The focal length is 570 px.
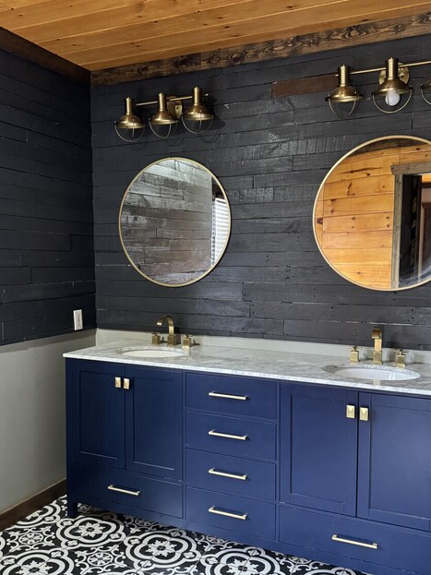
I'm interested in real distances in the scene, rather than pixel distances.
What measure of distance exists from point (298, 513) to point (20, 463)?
1.45 m

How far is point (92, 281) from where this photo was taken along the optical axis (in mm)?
3450

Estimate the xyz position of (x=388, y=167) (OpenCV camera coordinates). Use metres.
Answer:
(0.81, -0.56, 2.75)

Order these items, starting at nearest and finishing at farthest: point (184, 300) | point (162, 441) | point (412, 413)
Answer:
point (412, 413)
point (162, 441)
point (184, 300)

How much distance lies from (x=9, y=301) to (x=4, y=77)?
1.09m

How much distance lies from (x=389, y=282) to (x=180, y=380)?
43.0 inches

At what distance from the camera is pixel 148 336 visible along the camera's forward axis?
3347 millimetres

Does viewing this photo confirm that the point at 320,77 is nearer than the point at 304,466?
No

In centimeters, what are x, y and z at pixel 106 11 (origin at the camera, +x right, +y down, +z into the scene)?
(-48, -120, 252)

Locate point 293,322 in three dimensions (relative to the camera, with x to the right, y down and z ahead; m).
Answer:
(0.40, 0.18, 2.97)

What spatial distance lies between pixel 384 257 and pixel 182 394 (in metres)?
1.15

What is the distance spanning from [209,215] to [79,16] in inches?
45.1

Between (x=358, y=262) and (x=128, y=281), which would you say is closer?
(x=358, y=262)

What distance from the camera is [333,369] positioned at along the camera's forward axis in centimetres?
262

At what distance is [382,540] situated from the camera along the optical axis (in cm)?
229

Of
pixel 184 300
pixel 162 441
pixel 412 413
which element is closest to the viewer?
pixel 412 413

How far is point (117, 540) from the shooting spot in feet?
8.84

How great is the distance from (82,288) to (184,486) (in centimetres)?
133

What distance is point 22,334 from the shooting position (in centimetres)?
289

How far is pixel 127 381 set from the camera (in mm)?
2748

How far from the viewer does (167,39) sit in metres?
2.87

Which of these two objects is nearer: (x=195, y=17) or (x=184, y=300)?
(x=195, y=17)

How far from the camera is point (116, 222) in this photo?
3407 millimetres
